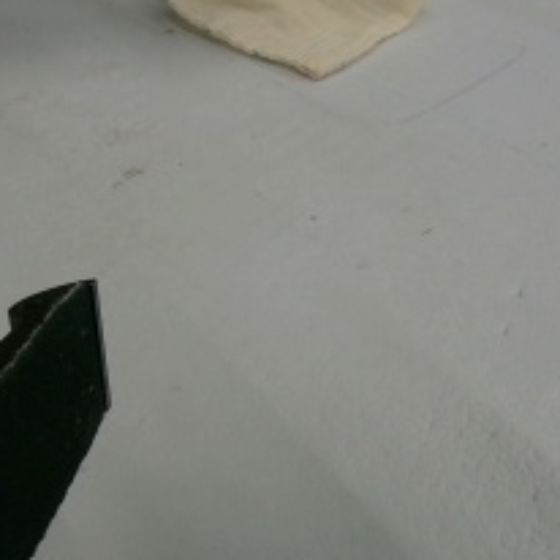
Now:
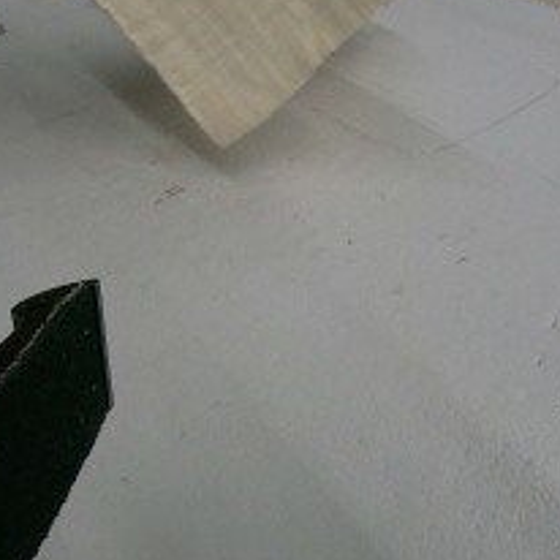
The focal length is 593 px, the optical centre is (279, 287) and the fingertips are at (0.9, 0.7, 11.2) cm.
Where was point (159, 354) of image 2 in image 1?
[119, 339]
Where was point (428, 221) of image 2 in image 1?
[392, 194]
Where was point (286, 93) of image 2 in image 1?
[250, 70]
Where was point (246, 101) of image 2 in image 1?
[209, 79]
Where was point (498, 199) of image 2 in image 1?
[464, 169]
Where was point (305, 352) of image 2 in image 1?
[267, 331]
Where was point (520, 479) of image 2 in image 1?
[485, 451]
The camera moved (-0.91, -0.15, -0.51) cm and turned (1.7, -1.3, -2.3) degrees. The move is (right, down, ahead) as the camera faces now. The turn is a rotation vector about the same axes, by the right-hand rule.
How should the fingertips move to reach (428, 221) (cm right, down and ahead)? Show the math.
Match in image 1: (392, 194)
Lens distortion: small
Without the rotation = (392, 194) rotated by (-1.7, 1.3, 2.3) degrees = (409, 216)
Parallax in x = 409 − 428 = -19 px
Pixels from centre = 409 − 279 = 130 px
Depth = (focal length × move right − pixels from centre × move ahead) ÷ parallax = (593 × (-0.91) − 130 × (-0.51)) ÷ (-19) = (-539.63 − (-66.3)) ÷ (-19) = -473.33 ÷ (-19) = 24.9 cm
Right of the camera = (x − centre x) × depth ÷ focal length = (428 − 279) × 24.9 ÷ 593 = 6.3 cm
Down from the camera = (y − centre y) × depth ÷ focal length = (221 − 287) × 24.9 ÷ 593 = -2.8 cm
Offset = (right, down, depth) − fingertips = (6.3, -2.8, 24.9) − (0.9, 0.7, 11.2) = (5.4, -3.5, 13.7) cm
If I closed now, would that point be between the fingertips? no
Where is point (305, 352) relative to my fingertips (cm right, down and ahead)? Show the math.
Match in image 1: (267, 331)
Lens distortion: small
Without the rotation = (267, 331) rotated by (-1.7, 1.3, 2.3) degrees = (278, 348)
Parallax in x = 278 − 305 = -27 px
Pixels from centre = 278 − 279 = -1 px
Depth = (focal length × move right − pixels from centre × move ahead) ÷ parallax = (593 × (-0.91) − (-1) × (-0.51)) ÷ (-27) = (-539.63 − 0.51) ÷ (-27) = -540.14 ÷ (-27) = 20.0 cm
Right of the camera = (x − centre x) × depth ÷ focal length = (305 − 279) × 20.0 ÷ 593 = 0.9 cm
Down from the camera = (y − centre y) × depth ÷ focal length = (352 − 287) × 20.0 ÷ 593 = 2.2 cm
Offset = (right, down, depth) − fingertips = (0.9, 2.2, 20.0) − (0.9, 0.7, 11.2) = (0.0, 1.5, 8.8) cm
If I closed now, would that point be between the fingertips? no
